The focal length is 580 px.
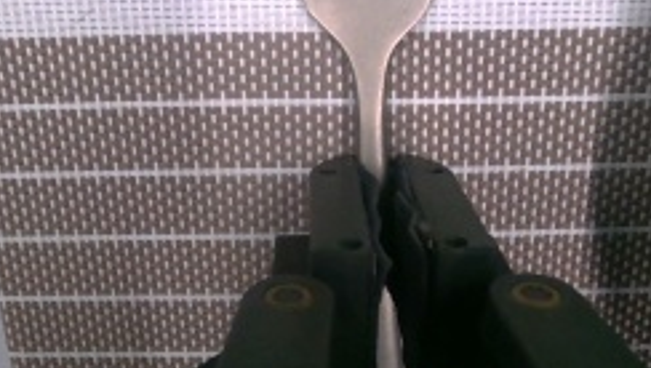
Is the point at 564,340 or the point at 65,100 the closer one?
the point at 564,340

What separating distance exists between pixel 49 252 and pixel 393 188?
0.069 m

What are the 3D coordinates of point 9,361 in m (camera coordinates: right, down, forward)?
(-0.066, 0.037, 0.122)

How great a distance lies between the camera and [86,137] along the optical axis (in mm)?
106

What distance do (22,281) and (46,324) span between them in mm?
10

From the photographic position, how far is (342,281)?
7.5 centimetres

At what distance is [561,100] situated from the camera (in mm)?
103

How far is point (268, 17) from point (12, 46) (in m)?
0.046

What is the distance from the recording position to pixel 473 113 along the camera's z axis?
0.104m

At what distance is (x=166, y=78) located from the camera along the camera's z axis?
10.2 centimetres

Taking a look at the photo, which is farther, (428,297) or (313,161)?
(313,161)

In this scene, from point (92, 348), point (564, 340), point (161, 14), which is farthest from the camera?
point (92, 348)

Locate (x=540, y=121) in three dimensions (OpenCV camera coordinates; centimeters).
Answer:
(3.9, -1.1, 10.5)

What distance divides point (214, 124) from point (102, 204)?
27 mm

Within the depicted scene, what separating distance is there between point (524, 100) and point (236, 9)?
0.053 metres

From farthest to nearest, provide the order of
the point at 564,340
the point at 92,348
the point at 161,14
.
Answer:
the point at 92,348 → the point at 161,14 → the point at 564,340

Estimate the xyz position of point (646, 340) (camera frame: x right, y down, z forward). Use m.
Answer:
(0.066, 0.032, 0.119)

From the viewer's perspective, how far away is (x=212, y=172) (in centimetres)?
10.8

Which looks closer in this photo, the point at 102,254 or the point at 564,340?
the point at 564,340

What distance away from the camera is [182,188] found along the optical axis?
0.109 meters

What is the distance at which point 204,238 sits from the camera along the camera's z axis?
0.368 feet

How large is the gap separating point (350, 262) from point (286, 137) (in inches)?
1.48

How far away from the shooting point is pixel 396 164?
10.3cm
